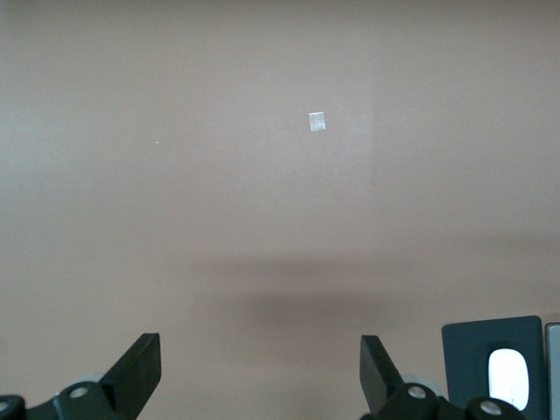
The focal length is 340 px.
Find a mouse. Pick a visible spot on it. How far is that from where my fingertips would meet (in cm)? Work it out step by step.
Where the fingertips would meet: pixel (261, 342), depth ≈ 16.4 cm
Mouse: pixel (508, 372), depth ≈ 55.7 cm
Forward = object depth − fingertip depth = 55.7 − 16.4 = 39.3 cm
Right of the fingertips ≈ 38.5 cm
Down from the fingertips ≈ 20.0 cm
Total distance = √(forward² + right² + down²) = √(39.3² + 38.5² + 20.0²) = 58.5 cm
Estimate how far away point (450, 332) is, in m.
0.57
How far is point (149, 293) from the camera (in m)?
0.62
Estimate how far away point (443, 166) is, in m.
0.55
